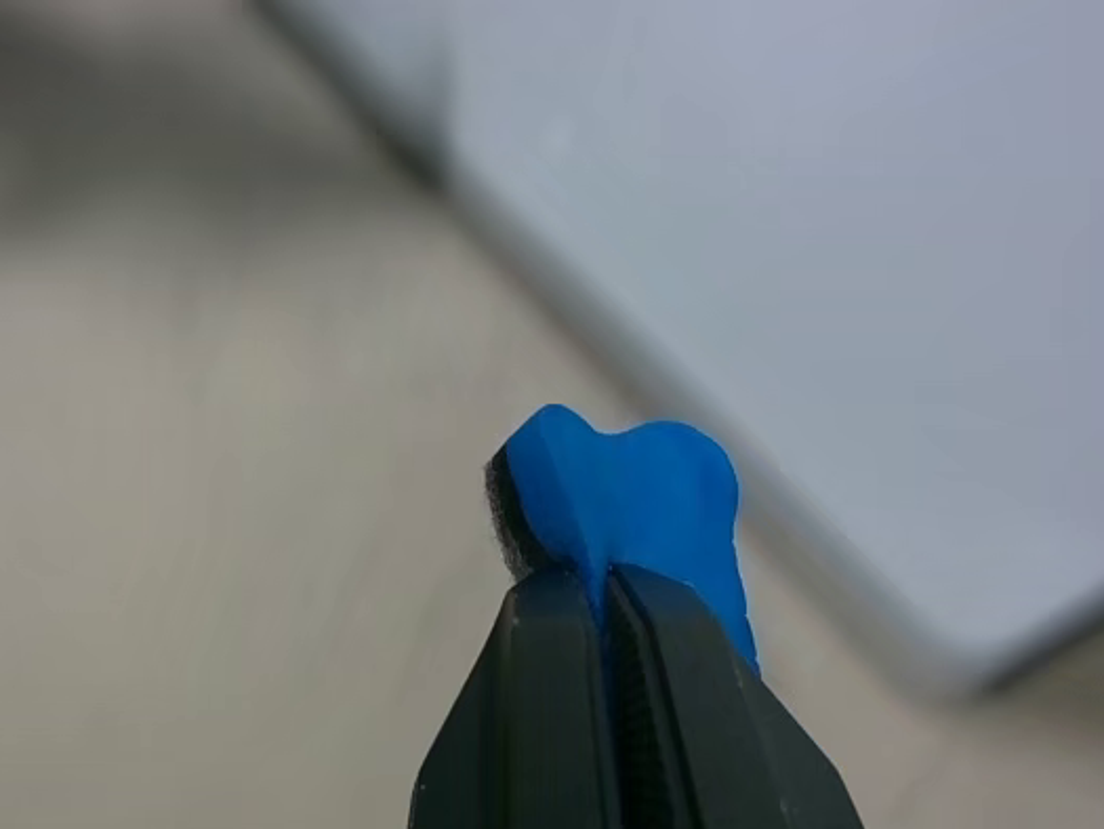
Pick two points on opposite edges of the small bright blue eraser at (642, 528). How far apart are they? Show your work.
Real span ≈ 3.7 cm
Opposite edges: (487, 488), (737, 553)
Span in pixels = √((737 − 487)² + (553 − 488)²) = 258 px
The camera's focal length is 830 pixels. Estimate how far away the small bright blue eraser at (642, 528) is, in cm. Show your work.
Distance from the camera = focal length × real span / span in pixels = 830 × 3.7 / 258 = 11.9 cm
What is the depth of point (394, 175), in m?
0.215
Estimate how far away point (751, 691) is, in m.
0.072
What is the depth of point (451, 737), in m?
0.070
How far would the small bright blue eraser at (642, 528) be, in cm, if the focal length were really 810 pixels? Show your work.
Distance from the camera = focal length × real span / span in pixels = 810 × 3.7 / 258 = 11.6 cm
